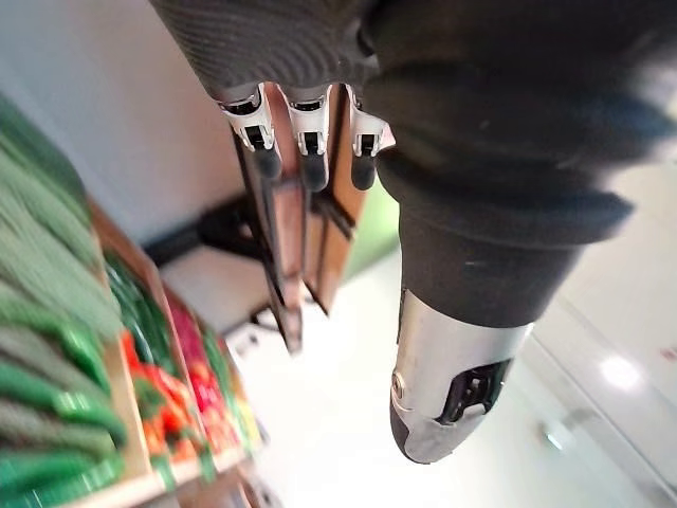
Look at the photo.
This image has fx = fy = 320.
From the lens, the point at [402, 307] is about 10.0 cm away.
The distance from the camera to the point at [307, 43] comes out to 7.5 cm.
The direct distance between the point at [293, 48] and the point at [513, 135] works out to 5.6 cm.
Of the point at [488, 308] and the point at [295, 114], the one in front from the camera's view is the point at [488, 308].
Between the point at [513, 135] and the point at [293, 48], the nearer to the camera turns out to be the point at [513, 135].
